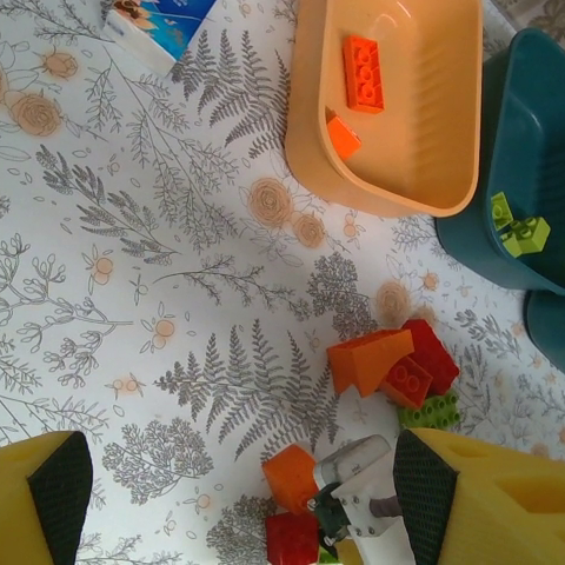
[request] Of the two sideways gaps around the orange container at 413,165, is the gap to the left border the larger one?
[reply] yes
[request] If the robot shifts sideways to the camera's right, does it go away from or toward the orange container at 413,165?
[reply] toward
[request] Would tapping the red lego at 430,356 from the left move it closer to the middle of the image?
[reply] no
